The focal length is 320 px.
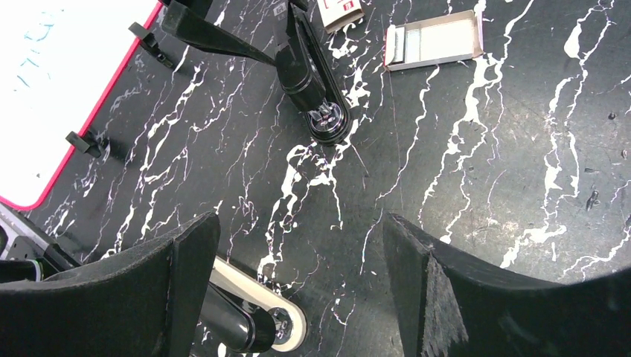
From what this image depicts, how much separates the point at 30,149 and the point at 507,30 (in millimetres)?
536

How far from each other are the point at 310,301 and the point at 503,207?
15.9cm

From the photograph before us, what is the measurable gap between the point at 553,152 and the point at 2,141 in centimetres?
58.0

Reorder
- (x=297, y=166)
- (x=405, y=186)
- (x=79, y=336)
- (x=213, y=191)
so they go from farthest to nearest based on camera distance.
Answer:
(x=213, y=191) > (x=297, y=166) > (x=405, y=186) > (x=79, y=336)

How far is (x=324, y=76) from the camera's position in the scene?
28.2cm

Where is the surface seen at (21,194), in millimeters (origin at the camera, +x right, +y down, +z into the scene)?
(-374, 16, 405)

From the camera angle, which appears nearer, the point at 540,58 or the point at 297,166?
the point at 540,58

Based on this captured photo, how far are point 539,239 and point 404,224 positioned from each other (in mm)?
137

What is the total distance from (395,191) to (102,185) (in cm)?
38.2

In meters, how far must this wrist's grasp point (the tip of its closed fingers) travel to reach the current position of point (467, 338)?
0.091

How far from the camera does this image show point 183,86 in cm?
40.1

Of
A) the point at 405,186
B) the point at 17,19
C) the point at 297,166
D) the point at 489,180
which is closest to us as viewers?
the point at 489,180

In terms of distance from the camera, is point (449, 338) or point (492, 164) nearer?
point (449, 338)

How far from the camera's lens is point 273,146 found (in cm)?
31.6

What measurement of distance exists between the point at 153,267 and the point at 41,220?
51.7cm

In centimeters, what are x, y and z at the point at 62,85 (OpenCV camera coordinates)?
(-31.1, -11.8, 39.2)

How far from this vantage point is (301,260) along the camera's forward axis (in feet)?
0.891

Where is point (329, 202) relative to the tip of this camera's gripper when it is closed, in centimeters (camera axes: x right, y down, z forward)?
(1.9, 0.0, 12.5)

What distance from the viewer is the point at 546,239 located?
203 mm

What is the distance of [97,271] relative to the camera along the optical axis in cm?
8.0

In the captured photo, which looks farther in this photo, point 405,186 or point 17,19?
point 17,19

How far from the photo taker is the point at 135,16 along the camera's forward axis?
1.268 feet

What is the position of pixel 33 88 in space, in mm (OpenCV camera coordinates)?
(-346, -114, 390)

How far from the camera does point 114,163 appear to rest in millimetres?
420

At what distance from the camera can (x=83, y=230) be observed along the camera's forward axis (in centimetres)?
41.4

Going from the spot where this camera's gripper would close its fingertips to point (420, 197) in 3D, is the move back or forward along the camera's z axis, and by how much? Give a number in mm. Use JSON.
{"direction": "forward", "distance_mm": 95}

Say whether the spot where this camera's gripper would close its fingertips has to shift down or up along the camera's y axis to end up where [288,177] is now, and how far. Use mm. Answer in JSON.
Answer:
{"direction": "up", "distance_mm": 22}
